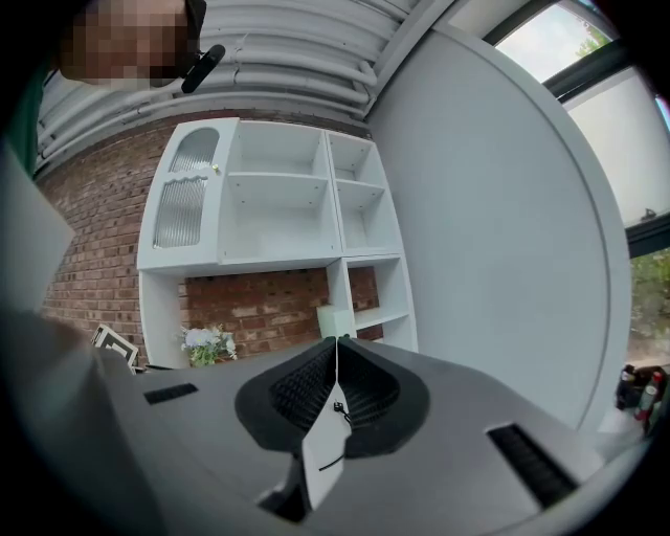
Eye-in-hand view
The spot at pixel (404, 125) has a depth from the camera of 895 millimeters.
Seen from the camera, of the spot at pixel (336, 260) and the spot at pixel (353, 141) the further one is the spot at pixel (353, 141).
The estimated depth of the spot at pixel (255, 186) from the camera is 558 millimeters.
